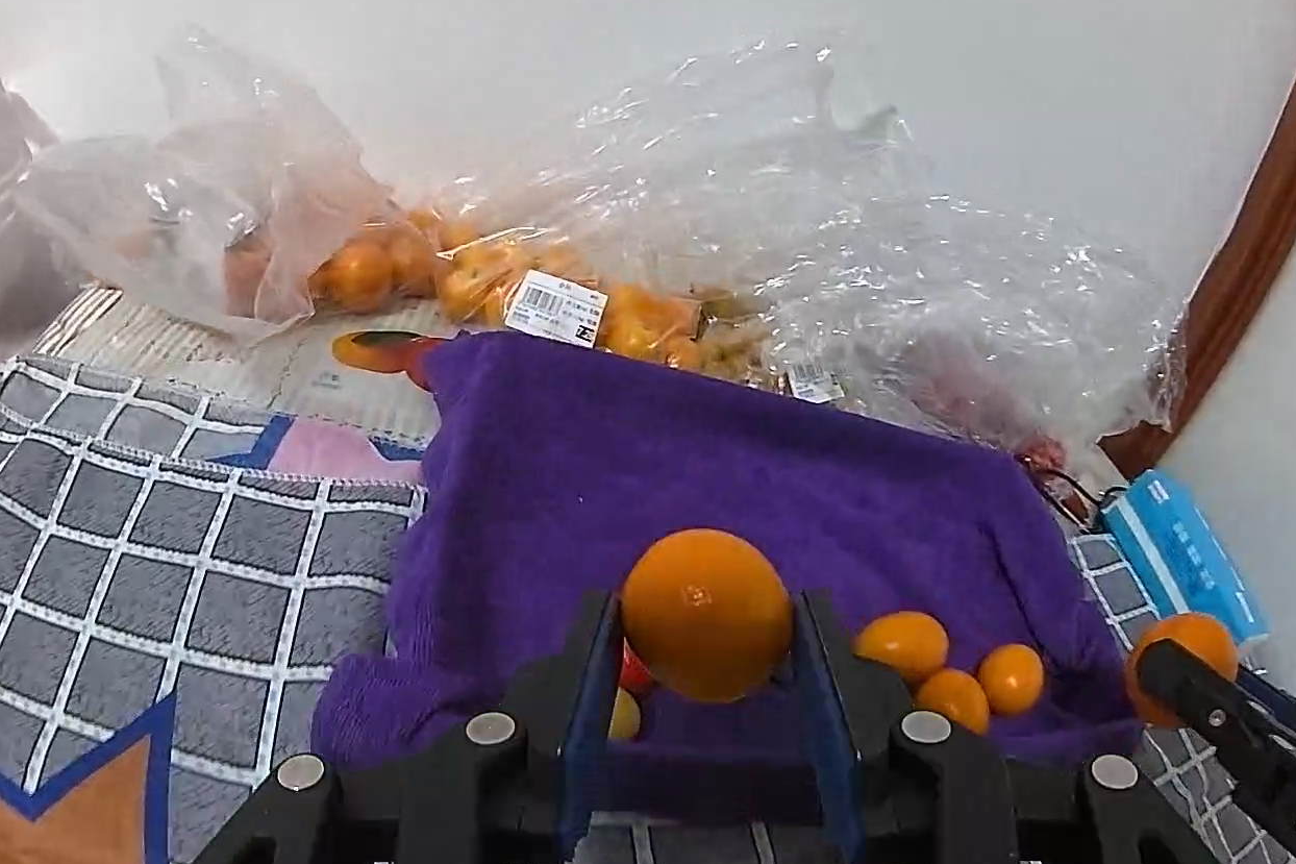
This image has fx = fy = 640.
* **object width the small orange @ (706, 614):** 3 cm
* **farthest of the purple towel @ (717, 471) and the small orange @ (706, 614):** The purple towel
